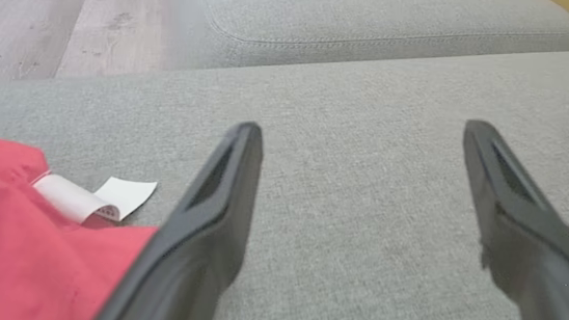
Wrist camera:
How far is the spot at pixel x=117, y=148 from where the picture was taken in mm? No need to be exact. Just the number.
300
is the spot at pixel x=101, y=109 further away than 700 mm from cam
no
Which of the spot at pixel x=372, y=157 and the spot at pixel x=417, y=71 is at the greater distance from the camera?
spot at pixel x=417, y=71
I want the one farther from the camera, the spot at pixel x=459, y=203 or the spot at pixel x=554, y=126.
spot at pixel x=554, y=126
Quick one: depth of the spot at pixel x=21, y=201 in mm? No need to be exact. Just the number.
200
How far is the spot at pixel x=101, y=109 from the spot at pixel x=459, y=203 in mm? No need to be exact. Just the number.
230
